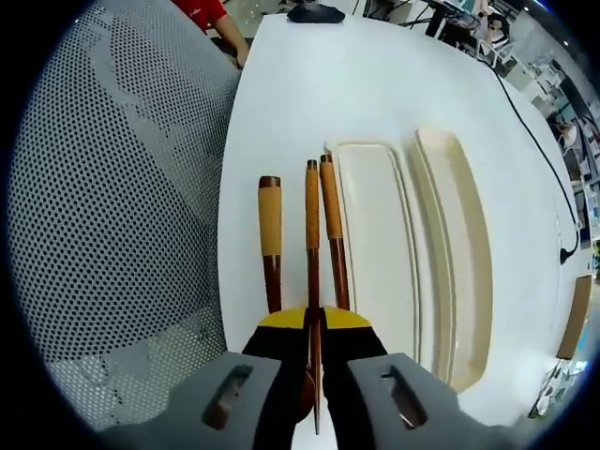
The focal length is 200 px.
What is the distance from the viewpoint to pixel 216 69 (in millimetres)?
151

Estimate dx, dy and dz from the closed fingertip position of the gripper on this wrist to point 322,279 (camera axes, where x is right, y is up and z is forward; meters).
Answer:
(-0.003, 0.015, 0.000)

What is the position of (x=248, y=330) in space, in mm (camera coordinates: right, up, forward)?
(-42, -77, 118)

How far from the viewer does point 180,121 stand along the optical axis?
4.96 inches

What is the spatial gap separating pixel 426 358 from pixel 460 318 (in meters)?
0.04

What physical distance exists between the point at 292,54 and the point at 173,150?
0.609 ft

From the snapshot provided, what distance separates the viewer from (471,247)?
12.8cm

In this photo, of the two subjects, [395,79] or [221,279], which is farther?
[395,79]

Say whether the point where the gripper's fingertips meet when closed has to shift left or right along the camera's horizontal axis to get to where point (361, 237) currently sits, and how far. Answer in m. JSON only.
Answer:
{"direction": "right", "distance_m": 0.025}

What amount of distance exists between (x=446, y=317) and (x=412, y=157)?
13.7 cm

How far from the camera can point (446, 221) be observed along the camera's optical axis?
0.14m

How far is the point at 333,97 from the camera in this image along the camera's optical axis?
166mm

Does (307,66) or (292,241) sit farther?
(307,66)

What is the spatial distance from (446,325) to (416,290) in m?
0.04

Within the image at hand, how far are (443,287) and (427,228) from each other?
0.162ft

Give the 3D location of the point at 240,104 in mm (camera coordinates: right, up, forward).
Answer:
(-67, 112, 161)

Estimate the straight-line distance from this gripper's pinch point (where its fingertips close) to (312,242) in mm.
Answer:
42

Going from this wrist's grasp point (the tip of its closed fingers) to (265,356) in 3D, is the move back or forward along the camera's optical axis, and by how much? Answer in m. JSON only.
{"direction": "back", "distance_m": 0.066}

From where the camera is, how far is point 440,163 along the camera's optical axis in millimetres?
146

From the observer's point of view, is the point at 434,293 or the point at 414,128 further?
the point at 414,128

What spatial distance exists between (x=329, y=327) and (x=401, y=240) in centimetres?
8.7

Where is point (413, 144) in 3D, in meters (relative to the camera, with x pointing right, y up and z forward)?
(0.091, 0.066, 0.149)

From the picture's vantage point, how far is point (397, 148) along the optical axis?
0.506 feet

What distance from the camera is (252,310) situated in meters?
0.12

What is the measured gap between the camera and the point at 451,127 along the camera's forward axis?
167 mm
